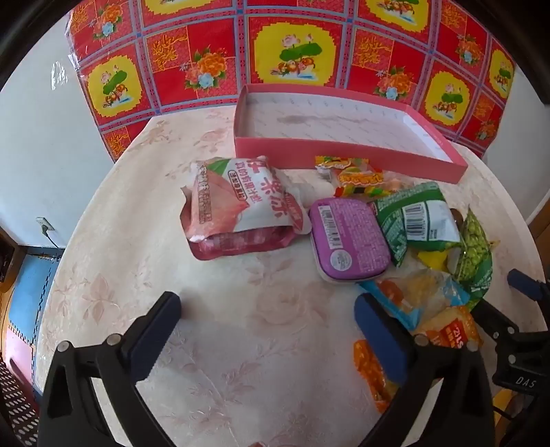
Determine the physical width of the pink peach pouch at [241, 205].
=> I'd put it at 7.7 cm.
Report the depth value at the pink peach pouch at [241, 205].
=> About 11.4 cm.
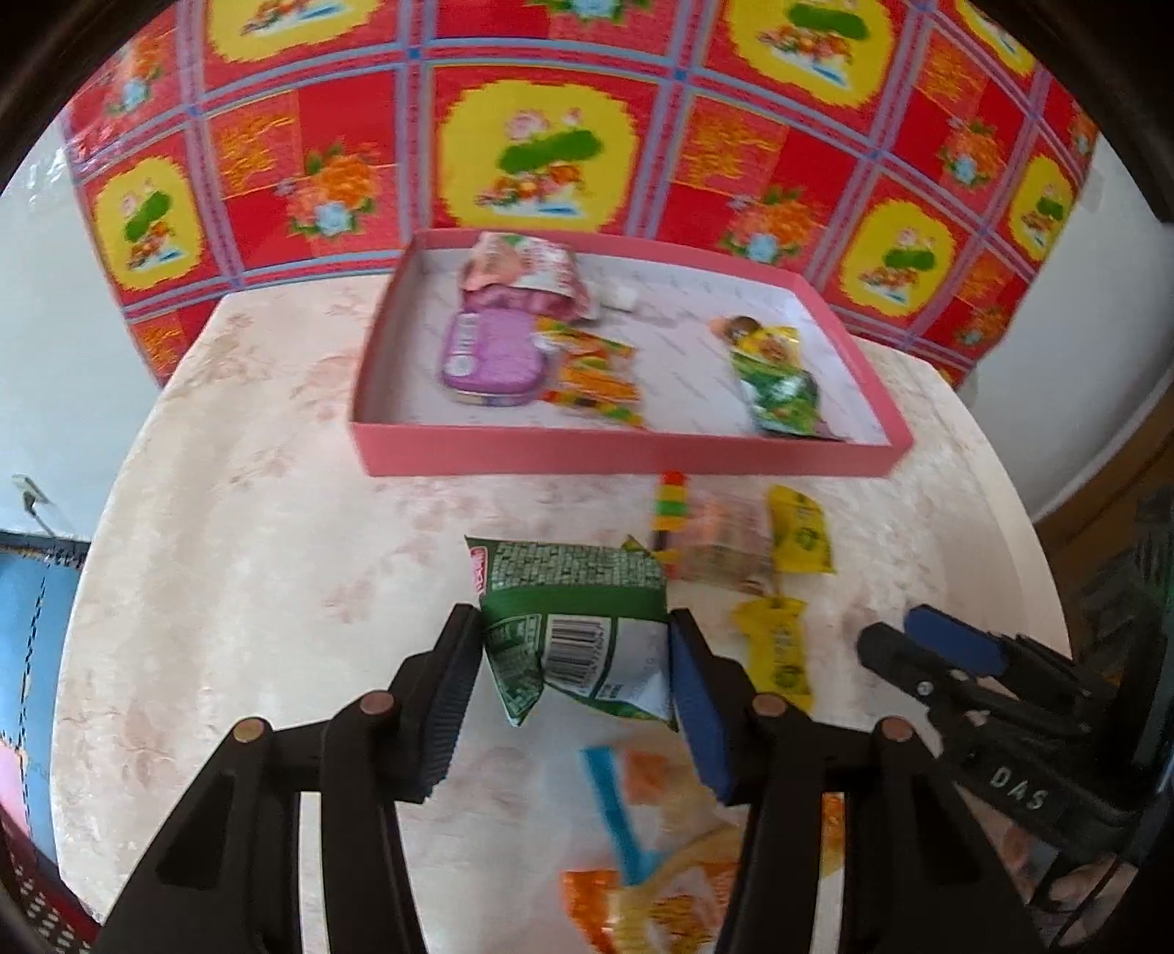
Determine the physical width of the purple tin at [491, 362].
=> I'd put it at 4.7 cm.
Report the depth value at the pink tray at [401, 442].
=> About 15.6 cm.
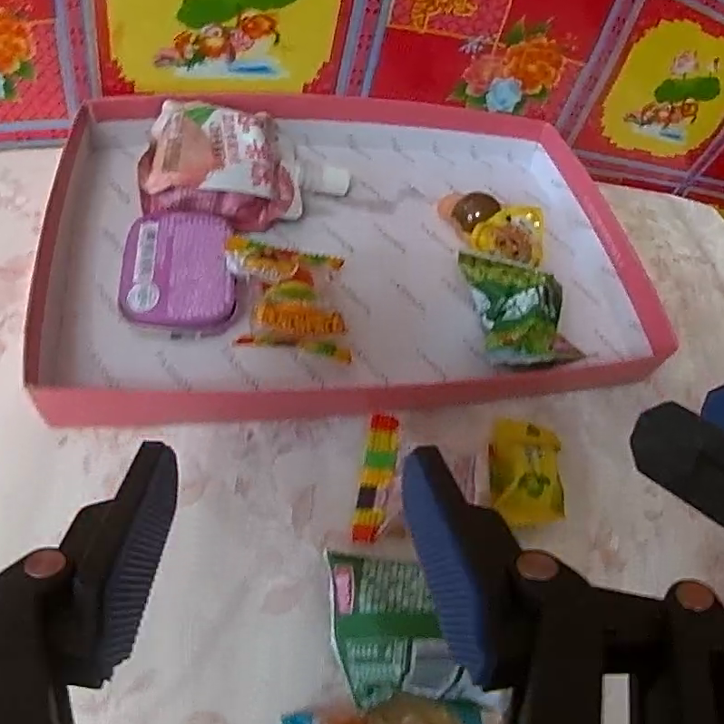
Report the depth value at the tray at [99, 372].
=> About 21.1 cm.
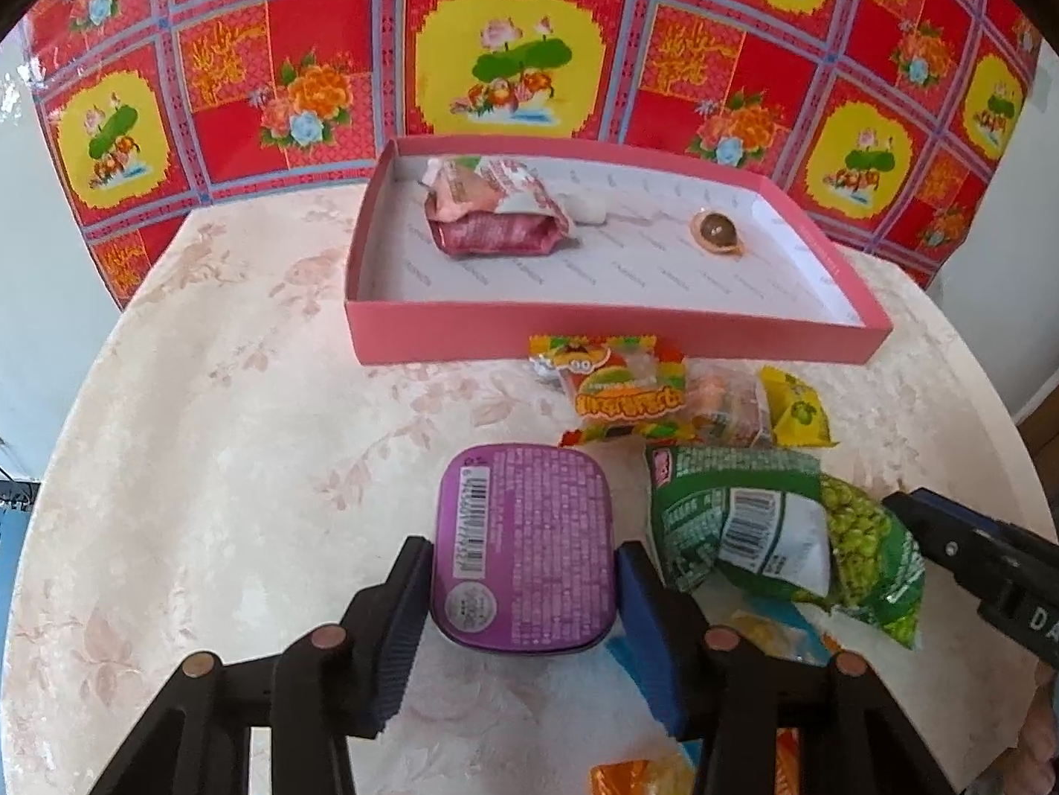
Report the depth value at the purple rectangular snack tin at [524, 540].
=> About 11.1 cm.
